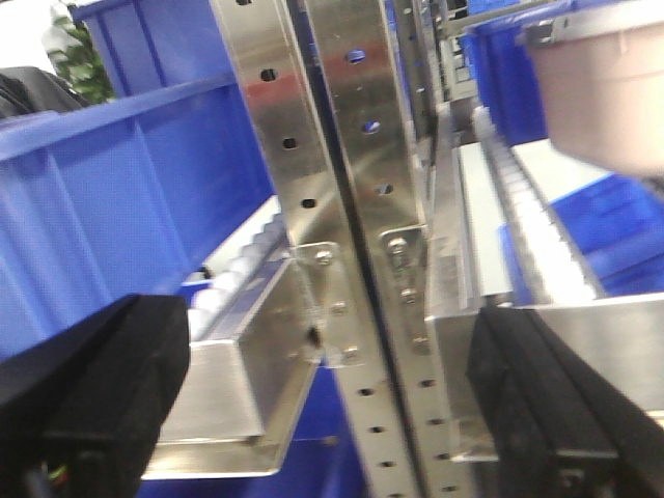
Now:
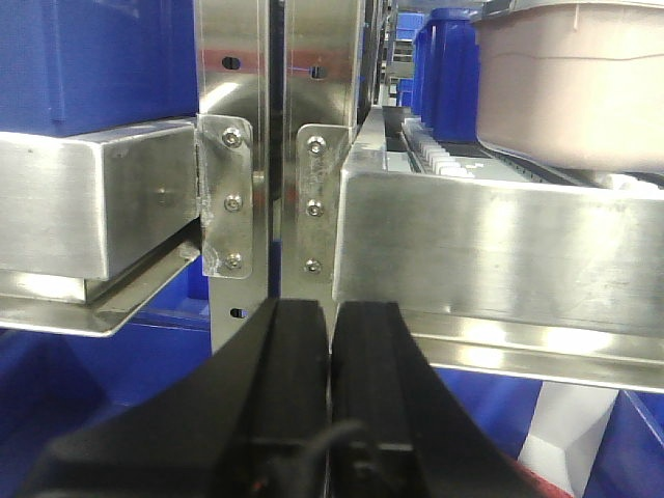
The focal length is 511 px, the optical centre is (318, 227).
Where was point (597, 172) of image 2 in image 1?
out of view
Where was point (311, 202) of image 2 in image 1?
[406, 291]
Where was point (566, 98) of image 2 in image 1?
[633, 114]
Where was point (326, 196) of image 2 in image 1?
[418, 285]
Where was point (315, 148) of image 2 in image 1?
[398, 249]
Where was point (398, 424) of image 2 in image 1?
on the gripper
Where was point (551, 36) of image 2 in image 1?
[602, 60]
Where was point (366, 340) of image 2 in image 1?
on the gripper
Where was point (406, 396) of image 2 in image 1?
on the gripper
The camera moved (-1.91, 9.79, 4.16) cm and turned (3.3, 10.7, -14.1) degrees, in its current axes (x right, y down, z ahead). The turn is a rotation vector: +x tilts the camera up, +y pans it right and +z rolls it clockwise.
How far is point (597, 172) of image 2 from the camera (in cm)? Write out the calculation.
Match in image 1: out of view, so can't triangulate
Depth by eye ≈ 46.9 cm
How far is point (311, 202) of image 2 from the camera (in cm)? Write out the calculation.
Match in image 1: (406, 291)
Lens distortion: small
Corrected for the turn = (406, 291) rotated by (-3.3, -10.7, 14.1) degrees = (289, 328)
Disparity in y = 328 - 202 = 126 px
Pixels from centre = 328 - 227 = 101 px
Depth = (focal length * move down - pixels from centre * move ahead) / disparity = (511 * 9.79 - 101 * 4.16) / 126 = (5002.69 - 420.16) / 126 = 4582.53 / 126 = 36.4 cm
